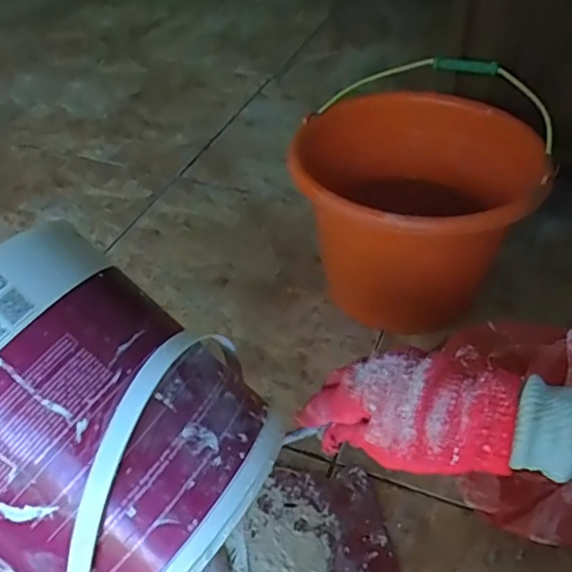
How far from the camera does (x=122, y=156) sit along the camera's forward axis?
1.01 metres

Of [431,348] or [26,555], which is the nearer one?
[26,555]

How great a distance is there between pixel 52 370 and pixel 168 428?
6.5 centimetres

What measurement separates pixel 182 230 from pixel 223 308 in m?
0.17

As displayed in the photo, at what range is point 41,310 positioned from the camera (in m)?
0.30

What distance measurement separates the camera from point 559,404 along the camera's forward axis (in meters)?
0.36

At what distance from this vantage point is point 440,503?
0.55 m

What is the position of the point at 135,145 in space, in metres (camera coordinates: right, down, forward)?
(-0.261, -0.244, 1.024)

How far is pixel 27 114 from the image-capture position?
1120 mm

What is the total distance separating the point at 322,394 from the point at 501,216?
271 mm

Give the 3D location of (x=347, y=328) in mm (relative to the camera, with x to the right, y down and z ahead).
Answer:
(74, 52, 717)

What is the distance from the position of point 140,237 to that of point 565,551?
631 mm

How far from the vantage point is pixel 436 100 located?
703 millimetres

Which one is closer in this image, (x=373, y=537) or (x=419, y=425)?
(x=419, y=425)

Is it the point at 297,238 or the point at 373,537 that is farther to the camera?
the point at 297,238

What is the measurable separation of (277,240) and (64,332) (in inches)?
21.90

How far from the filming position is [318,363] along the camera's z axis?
67.4 cm

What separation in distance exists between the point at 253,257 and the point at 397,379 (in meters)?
0.45

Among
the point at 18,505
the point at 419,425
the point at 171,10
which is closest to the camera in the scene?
the point at 18,505

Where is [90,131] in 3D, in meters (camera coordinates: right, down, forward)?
(-0.351, -0.277, 1.057)

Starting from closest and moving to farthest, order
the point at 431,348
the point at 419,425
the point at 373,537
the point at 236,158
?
the point at 419,425 < the point at 373,537 < the point at 431,348 < the point at 236,158

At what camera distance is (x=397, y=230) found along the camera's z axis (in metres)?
0.56

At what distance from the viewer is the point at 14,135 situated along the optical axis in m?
1.06
